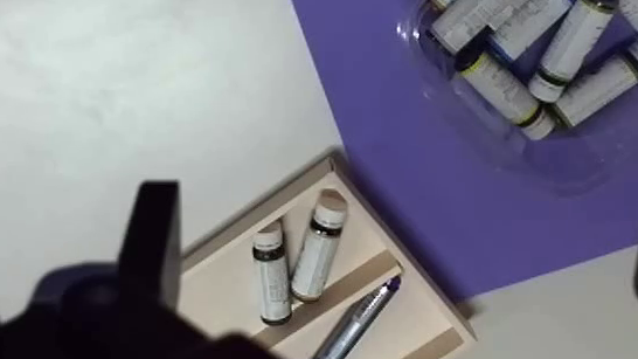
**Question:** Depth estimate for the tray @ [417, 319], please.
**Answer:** About 67.2 centimeters.

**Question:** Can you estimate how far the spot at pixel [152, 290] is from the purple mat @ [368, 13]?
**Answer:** About 46.9 centimeters.

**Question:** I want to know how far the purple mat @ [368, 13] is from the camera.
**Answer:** About 57.1 centimeters.

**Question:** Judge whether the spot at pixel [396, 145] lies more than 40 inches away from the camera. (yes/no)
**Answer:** No.

